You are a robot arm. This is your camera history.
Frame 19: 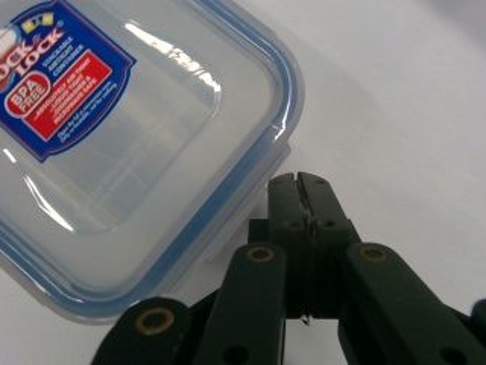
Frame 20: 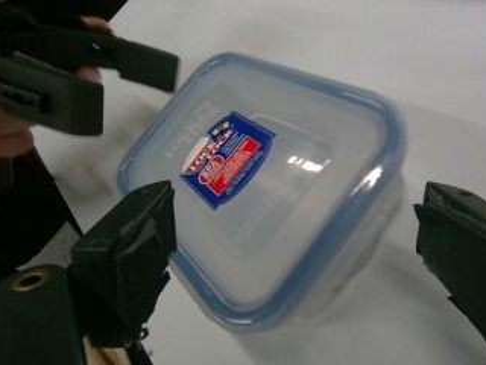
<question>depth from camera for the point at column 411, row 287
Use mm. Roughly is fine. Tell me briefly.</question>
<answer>I'd say 126 millimeters.</answer>
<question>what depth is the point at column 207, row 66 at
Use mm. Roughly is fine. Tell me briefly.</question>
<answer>It's about 176 millimeters away.</answer>
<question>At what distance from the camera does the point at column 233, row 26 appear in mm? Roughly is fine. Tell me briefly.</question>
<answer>About 283 millimeters.</answer>
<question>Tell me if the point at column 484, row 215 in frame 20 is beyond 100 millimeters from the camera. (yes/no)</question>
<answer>No.</answer>
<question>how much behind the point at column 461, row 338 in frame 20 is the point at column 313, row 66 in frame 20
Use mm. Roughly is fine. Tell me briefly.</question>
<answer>Approximately 100 millimeters.</answer>
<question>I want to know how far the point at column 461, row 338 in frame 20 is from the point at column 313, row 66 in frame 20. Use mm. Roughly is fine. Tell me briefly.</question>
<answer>168 millimeters</answer>
